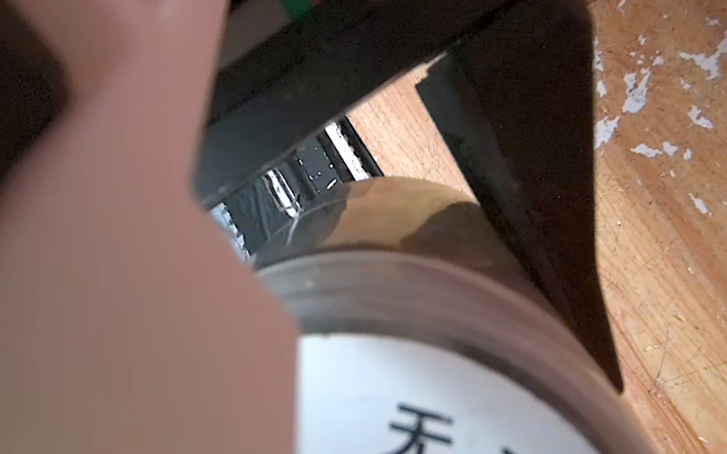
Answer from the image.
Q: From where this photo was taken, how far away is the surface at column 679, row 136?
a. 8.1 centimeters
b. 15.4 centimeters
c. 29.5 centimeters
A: c.
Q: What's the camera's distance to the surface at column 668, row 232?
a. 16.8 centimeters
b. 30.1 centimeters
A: b.
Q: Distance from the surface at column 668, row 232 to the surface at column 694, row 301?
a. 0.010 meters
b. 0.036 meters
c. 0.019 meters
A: b.
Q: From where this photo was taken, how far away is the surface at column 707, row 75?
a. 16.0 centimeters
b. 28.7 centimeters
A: b.
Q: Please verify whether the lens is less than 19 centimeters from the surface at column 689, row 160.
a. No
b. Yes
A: a.
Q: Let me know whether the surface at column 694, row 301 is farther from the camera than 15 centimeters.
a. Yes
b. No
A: a.
